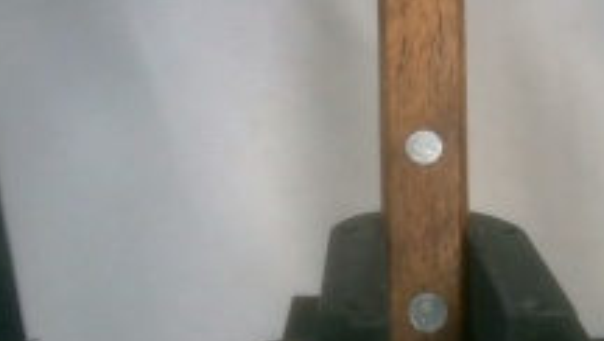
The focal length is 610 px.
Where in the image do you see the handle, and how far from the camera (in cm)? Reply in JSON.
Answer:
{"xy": [420, 54], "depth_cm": 8.8}

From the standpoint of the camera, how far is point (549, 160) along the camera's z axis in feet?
0.521

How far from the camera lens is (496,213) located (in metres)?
0.155

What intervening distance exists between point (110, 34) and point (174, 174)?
54 mm

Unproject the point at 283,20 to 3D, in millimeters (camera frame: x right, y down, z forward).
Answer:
(-5, -45, 190)

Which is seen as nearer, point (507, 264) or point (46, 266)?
point (507, 264)

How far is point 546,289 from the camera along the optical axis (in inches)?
2.82

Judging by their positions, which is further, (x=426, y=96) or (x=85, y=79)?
(x=85, y=79)

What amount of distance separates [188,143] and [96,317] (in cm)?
5.3

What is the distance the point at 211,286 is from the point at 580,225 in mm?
97

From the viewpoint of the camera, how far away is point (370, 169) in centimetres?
16.6

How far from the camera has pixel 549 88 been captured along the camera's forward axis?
0.167 m

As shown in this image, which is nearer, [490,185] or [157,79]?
[490,185]

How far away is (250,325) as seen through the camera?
153mm

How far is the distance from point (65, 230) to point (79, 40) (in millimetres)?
62

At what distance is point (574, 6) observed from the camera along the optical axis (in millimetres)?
177

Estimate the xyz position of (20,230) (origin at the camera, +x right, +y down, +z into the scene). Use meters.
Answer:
(-0.076, 0.017, 0.174)

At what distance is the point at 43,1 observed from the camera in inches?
8.12
